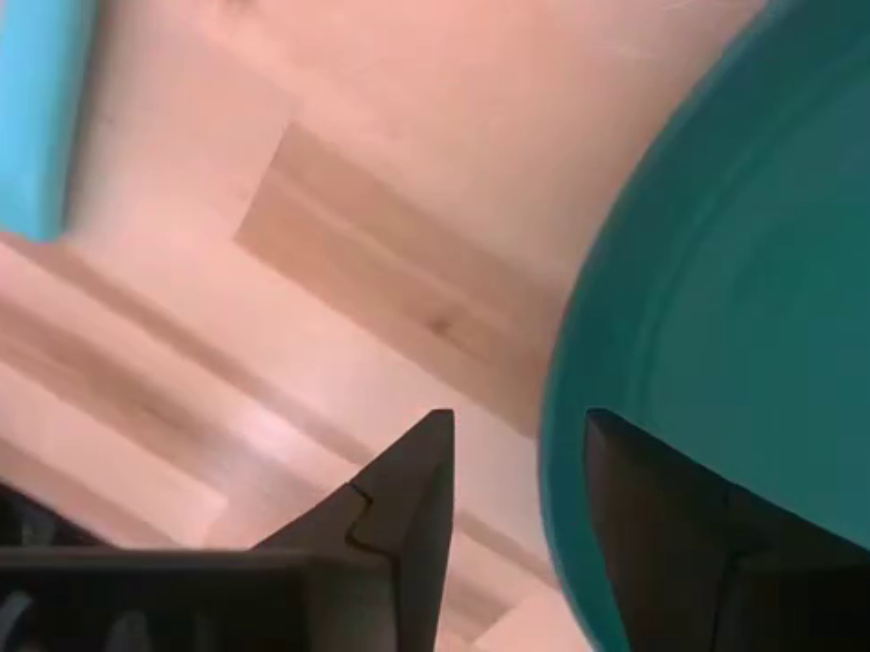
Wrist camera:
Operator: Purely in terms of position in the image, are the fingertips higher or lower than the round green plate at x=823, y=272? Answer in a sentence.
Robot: In the image, the fingertips appear lower than the round green plate at x=823, y=272.
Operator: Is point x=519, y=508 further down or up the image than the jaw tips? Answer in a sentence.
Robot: Point x=519, y=508 is further down in the image.
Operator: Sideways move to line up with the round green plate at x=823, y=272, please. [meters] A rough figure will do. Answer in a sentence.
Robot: Lining my fingers up with the round green plate at x=823, y=272 takes a sideways move of 0.07 meters right.
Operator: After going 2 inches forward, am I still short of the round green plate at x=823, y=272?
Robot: No.
